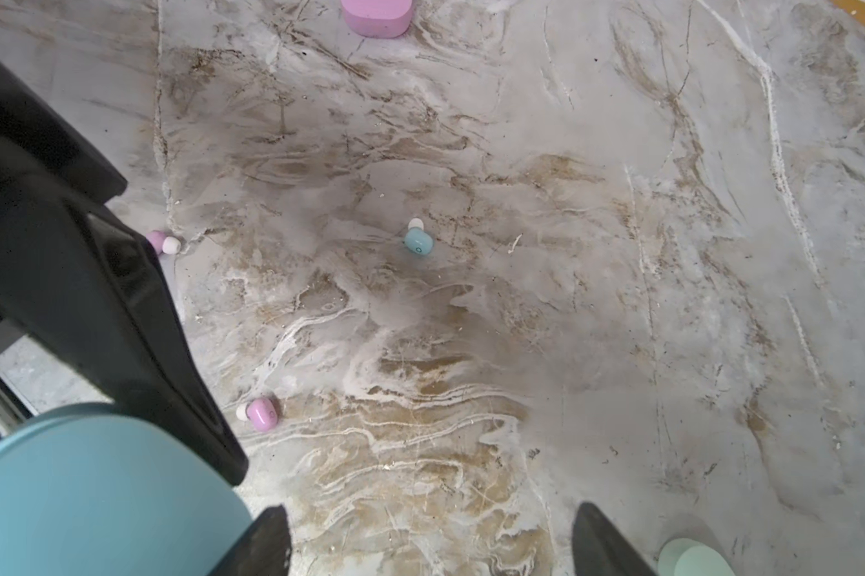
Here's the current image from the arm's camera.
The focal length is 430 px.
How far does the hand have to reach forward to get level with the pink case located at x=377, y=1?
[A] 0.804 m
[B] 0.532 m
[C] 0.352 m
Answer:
[C]
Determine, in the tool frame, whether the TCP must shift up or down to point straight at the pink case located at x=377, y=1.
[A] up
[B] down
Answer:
[A]
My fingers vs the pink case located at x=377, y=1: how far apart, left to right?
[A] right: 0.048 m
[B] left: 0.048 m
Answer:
[B]
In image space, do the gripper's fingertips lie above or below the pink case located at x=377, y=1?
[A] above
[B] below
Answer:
[B]
